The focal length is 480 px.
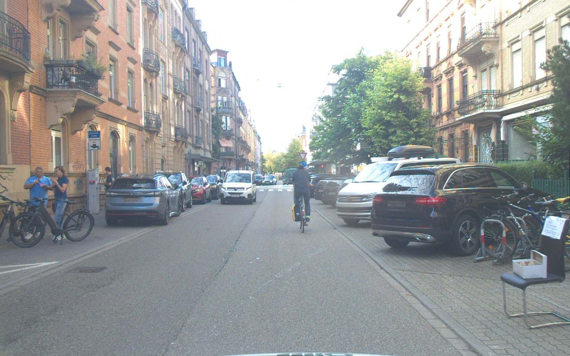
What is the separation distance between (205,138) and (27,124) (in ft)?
122

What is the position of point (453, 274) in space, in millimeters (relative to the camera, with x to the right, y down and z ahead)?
(2466, 1422, 7210)

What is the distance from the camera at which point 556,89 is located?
1315 centimetres

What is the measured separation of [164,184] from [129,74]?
14629 mm

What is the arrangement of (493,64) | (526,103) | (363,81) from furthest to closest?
(363,81) > (493,64) > (526,103)

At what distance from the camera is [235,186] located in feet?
86.0

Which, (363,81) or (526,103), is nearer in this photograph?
(526,103)

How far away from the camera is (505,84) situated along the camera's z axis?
25280mm

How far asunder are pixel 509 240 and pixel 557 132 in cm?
751

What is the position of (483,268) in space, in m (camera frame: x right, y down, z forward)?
(3.06, 1.41, 7.56)

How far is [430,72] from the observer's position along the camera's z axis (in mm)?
36993

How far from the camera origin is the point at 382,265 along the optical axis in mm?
8301

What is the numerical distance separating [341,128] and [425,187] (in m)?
35.1

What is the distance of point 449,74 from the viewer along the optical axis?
33.5m

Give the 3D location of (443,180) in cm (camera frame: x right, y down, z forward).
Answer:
(279, 9, 871)

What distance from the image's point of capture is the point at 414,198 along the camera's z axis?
8855mm

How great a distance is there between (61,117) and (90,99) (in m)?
1.41

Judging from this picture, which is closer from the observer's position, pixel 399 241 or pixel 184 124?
pixel 399 241

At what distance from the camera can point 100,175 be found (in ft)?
63.0

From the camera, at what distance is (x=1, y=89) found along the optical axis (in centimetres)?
1361

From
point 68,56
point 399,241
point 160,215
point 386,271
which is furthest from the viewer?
point 68,56

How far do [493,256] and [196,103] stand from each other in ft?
138

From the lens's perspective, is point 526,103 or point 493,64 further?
point 493,64
